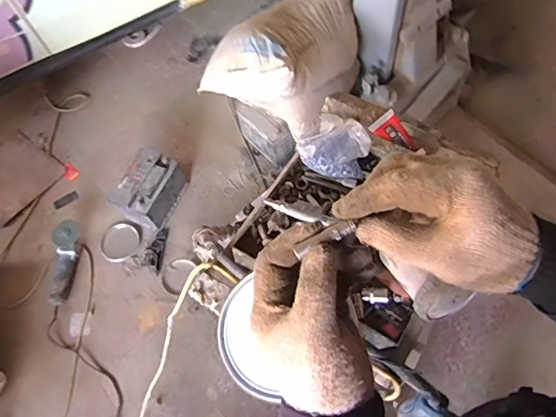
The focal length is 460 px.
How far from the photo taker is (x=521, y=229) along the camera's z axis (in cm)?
31.7

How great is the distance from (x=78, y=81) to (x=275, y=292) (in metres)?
2.073

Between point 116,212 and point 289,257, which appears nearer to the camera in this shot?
point 289,257

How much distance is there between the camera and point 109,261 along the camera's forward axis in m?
1.710

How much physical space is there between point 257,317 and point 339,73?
1312mm

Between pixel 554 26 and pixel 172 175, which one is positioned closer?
pixel 172 175

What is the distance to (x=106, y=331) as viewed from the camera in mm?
1630

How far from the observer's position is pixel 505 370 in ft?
4.792

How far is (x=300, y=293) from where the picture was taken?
0.330m

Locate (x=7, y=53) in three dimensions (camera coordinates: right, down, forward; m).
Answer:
(-0.997, -0.571, 1.719)

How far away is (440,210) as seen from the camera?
0.317 metres

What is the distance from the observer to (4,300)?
65.71 inches

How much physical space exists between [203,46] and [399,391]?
6.104 feet

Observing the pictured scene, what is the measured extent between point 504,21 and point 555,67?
0.289 m

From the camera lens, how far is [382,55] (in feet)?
5.324

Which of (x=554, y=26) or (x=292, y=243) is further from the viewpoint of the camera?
(x=554, y=26)

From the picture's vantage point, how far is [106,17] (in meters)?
1.817

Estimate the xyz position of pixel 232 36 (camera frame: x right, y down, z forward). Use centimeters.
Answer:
(-14.2, -54.2, 145.3)

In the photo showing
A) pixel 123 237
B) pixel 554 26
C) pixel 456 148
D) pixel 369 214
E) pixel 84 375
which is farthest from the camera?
pixel 554 26

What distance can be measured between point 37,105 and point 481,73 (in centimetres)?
194.6

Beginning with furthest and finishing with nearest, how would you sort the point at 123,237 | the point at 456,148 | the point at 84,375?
the point at 123,237
the point at 84,375
the point at 456,148

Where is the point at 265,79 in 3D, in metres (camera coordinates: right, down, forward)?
(-0.037, -0.402, 1.427)

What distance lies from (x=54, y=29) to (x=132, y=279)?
971 millimetres
